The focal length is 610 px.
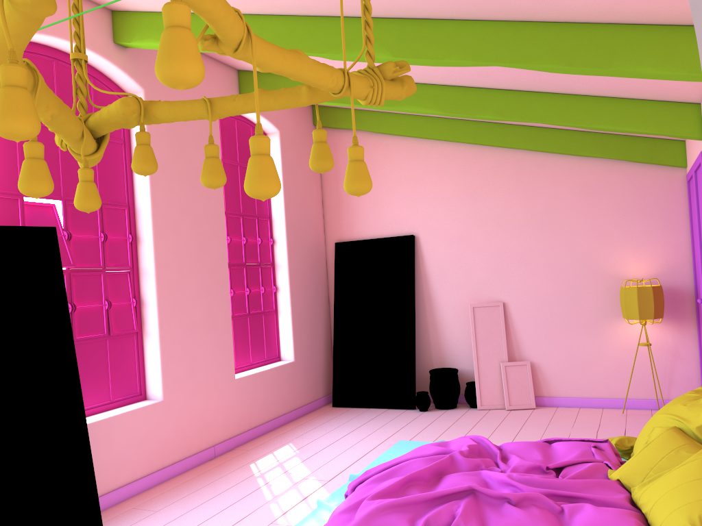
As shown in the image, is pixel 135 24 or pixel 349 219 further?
pixel 349 219

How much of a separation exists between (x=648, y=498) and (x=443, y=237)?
16.1 ft

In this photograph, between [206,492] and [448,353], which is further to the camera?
[448,353]

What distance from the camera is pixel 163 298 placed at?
219 inches

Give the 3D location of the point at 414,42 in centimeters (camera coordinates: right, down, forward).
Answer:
(42, -153, 407)

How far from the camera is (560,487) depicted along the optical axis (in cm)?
351

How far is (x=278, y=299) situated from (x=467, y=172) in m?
2.87

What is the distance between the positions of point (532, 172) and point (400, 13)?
383 centimetres

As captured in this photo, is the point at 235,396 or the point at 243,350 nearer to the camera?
the point at 235,396

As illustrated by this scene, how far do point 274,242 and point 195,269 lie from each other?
70.9 inches

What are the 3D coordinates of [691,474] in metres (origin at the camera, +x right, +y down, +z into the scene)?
(1.73, 1.04, 3.09)

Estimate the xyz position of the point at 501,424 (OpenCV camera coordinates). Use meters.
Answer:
(1.63, 1.68, 6.58)

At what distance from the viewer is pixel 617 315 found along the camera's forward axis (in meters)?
6.96

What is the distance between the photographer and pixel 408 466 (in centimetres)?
416

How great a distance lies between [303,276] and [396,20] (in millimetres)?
4294

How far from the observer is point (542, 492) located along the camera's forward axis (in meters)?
3.45

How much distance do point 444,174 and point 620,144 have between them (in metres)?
2.08

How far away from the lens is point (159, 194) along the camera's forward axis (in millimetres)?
5605

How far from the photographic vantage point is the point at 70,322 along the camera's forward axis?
425 cm

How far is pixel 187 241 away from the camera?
19.4ft

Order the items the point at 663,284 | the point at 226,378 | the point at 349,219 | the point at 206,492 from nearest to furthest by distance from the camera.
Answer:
1. the point at 206,492
2. the point at 226,378
3. the point at 663,284
4. the point at 349,219

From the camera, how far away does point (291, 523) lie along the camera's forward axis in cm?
429

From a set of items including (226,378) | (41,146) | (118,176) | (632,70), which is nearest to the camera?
(41,146)
